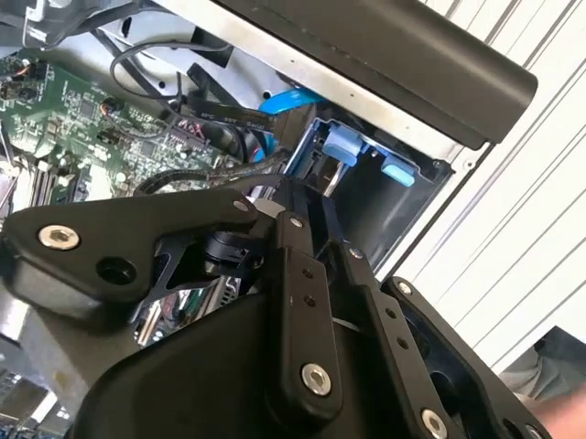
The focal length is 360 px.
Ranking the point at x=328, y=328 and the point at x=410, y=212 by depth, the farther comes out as the point at x=410, y=212.
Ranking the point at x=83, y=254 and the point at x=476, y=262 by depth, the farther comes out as the point at x=476, y=262.
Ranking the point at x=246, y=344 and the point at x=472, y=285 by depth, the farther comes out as the point at x=472, y=285.
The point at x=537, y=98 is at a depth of 295 millimetres.
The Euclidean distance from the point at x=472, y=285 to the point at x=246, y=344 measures 370 millimetres.
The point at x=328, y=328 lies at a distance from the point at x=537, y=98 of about 316 millimetres.
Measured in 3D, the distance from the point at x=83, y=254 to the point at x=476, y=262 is 379 millimetres.
